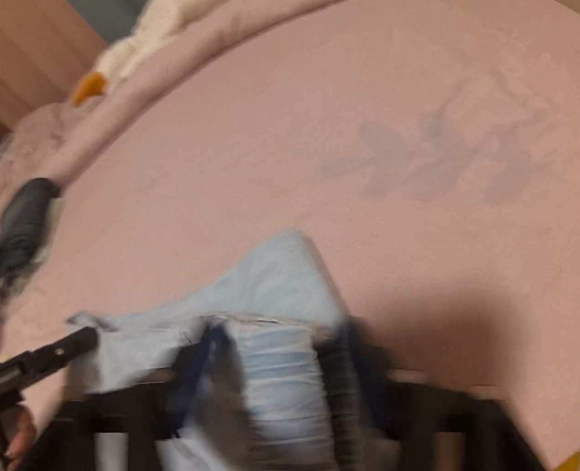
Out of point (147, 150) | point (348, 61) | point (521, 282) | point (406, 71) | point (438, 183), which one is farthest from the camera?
point (147, 150)

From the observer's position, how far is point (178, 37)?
0.48 m

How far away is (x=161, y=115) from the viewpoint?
17.18 inches

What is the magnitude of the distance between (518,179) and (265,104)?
0.832 ft

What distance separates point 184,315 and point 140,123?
462 mm

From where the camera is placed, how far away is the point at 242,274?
0.576 feet

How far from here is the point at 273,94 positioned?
29.4cm

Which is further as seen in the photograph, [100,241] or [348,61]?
[100,241]

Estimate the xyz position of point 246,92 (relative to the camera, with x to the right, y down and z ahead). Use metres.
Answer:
(-0.054, -0.183, 0.327)

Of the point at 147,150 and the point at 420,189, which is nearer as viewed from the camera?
the point at 420,189

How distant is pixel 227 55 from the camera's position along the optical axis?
1.487 feet

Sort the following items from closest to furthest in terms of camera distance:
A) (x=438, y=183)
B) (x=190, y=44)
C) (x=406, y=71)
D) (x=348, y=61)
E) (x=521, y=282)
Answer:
(x=521, y=282), (x=438, y=183), (x=406, y=71), (x=348, y=61), (x=190, y=44)

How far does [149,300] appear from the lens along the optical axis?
0.710 feet

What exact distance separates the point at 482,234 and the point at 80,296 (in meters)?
0.40

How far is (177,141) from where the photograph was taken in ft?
1.12

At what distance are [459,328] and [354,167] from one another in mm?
126

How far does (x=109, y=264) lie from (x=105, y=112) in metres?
0.42

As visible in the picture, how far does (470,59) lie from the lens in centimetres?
19.7

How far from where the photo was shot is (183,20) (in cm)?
50.7

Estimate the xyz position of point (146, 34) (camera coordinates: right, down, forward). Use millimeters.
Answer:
(-390, -572, 571)

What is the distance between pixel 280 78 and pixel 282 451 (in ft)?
1.16

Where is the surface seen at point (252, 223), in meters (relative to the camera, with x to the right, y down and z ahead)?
(-0.028, -0.009, 0.207)

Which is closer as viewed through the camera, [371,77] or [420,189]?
[420,189]
